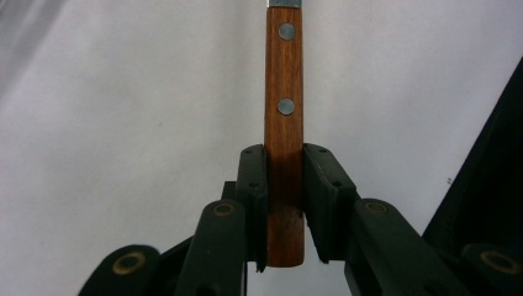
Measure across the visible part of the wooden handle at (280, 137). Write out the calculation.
Real span ~ 1.2 cm
Opposite edges: (265, 137), (302, 137)
Span in the image = 302 - 265 = 37 px
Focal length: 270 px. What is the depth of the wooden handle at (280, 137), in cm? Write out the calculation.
Depth = focal length * real span / span in the image = 270 * 1.2 / 37 = 8.8 cm
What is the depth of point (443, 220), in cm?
14.1
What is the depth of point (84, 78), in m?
0.128
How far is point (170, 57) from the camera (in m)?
0.131
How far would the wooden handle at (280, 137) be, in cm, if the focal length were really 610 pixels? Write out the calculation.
Depth = focal length * real span / span in the image = 610 * 1.2 / 37 = 19.8 cm
